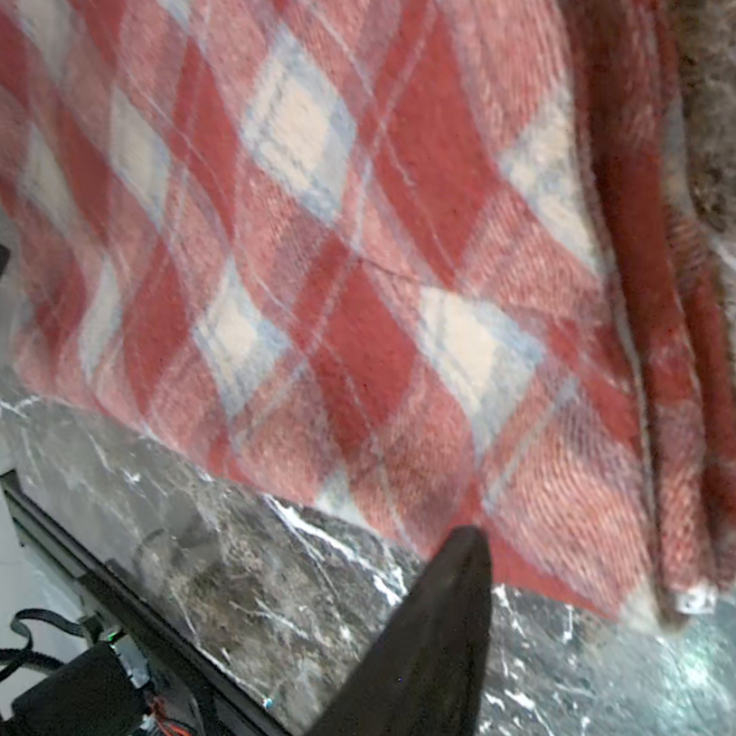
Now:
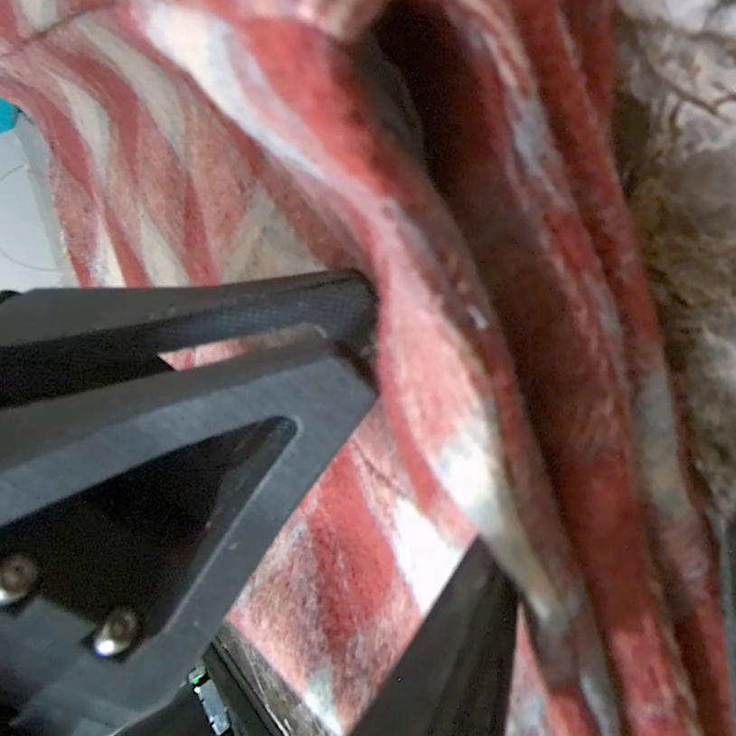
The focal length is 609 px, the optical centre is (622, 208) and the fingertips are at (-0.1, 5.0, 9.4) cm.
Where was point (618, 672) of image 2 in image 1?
[641, 323]
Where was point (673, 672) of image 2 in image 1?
[681, 325]
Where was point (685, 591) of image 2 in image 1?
[690, 275]
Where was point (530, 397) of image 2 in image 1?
[591, 105]
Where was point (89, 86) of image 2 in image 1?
out of view
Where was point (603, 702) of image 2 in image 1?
[631, 345]
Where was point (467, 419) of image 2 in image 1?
[552, 89]
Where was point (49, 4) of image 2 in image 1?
out of view
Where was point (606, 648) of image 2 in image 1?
[637, 304]
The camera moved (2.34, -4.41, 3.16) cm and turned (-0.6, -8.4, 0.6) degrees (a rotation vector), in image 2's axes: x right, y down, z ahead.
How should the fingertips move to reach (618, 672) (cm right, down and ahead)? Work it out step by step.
Match in image 1: (641, 323)
Lens distortion: small
Corrected for the turn = (641, 323) rotated by (0.6, 8.4, -0.6) degrees = (733, 317)
Parallax in y = 317 - 672 = -355 px
Pixels from centre = 317 - 208 = 109 px
Depth = (focal length × move down - pixels from centre × move ahead) / parallax = (609 × (-4.41) - 109 × 3.16) / (-355) = (-2685.69 - 344.44) / (-355) = -3030.13 / (-355) = 8.5 cm
Right of the camera ≈ -0.1 cm
Down from the camera ≈ 6.1 cm
Offset = (right, down, depth) - fingertips = (-0.1, 6.1, 8.5) - (-0.1, 5.0, 9.4) = (0.0, 1.1, -0.9) cm
Between the fingers? yes
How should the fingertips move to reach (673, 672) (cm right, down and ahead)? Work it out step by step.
Match in image 1: (681, 325)
Lens distortion: small
Corrected for the turn = (681, 325) rotated by (0.6, 8.4, -0.6) degrees = (774, 320)
Parallax in y = 320 - 672 = -352 px
Pixels from centre = 320 - 208 = 112 px
Depth = (focal length × move down - pixels from centre × move ahead) / parallax = (609 × (-4.41) - 112 × 3.16) / (-352) = (-2685.69 - 353.92) / (-352) = -3039.61 / (-352) = 8.6 cm
Right of the camera ≈ 0.7 cm
Down from the camera ≈ 6.2 cm
Offset = (right, down, depth) - fingertips = (0.7, 6.2, 8.6) - (-0.1, 5.0, 9.4) = (0.8, 1.2, -0.8) cm
Between the fingers? yes
